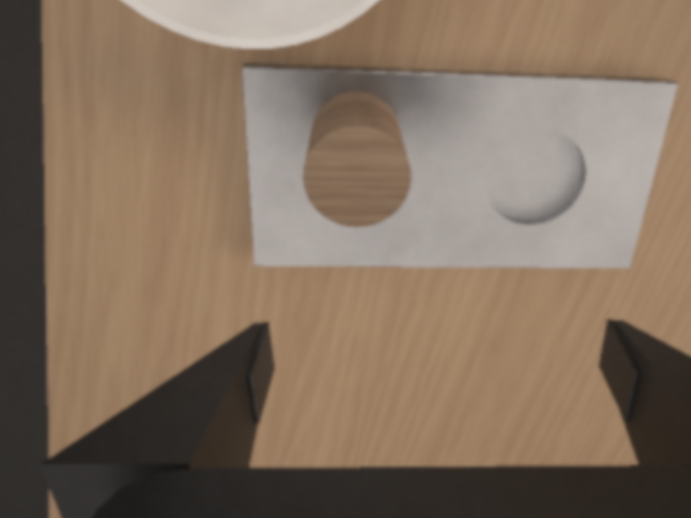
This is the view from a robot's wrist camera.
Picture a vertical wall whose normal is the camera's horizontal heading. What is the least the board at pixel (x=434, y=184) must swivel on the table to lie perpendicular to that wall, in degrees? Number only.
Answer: 90
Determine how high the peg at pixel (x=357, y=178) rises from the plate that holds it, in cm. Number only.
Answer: 5.3
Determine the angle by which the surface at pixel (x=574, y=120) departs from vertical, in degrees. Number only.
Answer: 90
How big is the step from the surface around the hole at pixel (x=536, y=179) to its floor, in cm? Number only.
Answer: 0.6
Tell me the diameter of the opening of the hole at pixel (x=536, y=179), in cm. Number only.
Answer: 4.9
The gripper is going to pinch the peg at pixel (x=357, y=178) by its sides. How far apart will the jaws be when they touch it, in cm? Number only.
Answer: 4.0
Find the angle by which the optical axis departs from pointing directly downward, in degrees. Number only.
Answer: 30
